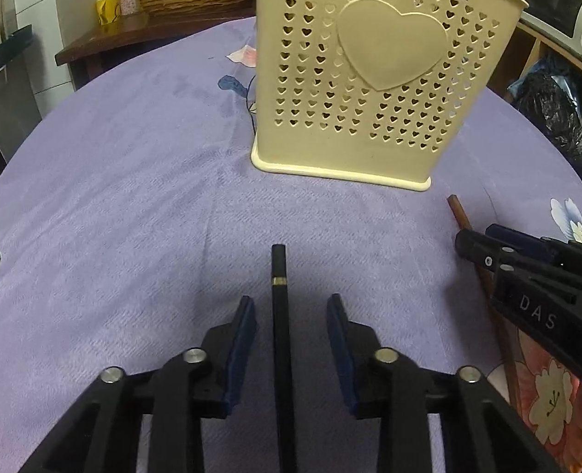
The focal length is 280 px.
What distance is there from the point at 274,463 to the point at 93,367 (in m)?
0.093

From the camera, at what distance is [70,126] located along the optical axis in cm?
20.1

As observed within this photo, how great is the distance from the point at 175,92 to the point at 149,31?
0.478 metres

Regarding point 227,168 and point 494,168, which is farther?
point 494,168

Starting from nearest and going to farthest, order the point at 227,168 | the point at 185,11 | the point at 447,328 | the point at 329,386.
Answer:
the point at 329,386 < the point at 447,328 < the point at 227,168 < the point at 185,11

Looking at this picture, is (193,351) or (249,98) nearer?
(193,351)

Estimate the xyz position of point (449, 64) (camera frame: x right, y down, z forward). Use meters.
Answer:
(0.084, -0.090, 0.111)

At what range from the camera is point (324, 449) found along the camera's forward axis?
9.5 centimetres

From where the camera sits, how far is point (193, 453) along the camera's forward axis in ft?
0.152

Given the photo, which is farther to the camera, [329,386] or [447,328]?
[447,328]

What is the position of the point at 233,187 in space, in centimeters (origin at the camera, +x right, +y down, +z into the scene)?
(-3.6, -3.0, 17.1)

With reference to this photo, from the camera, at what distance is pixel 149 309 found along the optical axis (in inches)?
4.78

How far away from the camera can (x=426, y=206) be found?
0.597 feet

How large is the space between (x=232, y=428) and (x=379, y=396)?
68 millimetres

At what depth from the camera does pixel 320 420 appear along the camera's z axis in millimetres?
103

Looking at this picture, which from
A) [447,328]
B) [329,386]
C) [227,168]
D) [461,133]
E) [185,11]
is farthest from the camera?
[185,11]

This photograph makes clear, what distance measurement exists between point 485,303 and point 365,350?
4.46 inches

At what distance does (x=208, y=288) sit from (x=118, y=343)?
0.054 metres

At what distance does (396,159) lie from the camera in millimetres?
172

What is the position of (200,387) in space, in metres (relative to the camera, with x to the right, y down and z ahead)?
(-0.026, 0.043, 0.069)

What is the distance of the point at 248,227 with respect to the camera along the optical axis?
15.6 centimetres

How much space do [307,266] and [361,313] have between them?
3.7 centimetres

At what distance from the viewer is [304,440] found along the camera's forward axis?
3.82 inches
